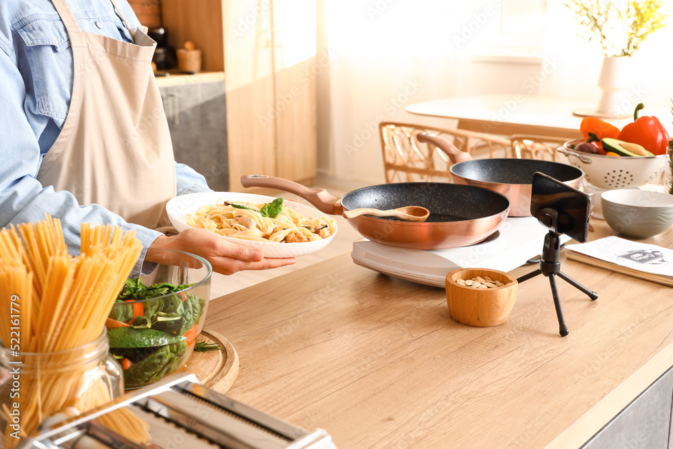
Please compare the glass bowl at (159, 316) and the copper frying pan at (441, 201) and say which is nearer to the camera. the glass bowl
How long is the copper frying pan at (441, 201) in actual size? ~0.44 metres
How far is the colander from where the picture was taken? ~1.93 metres
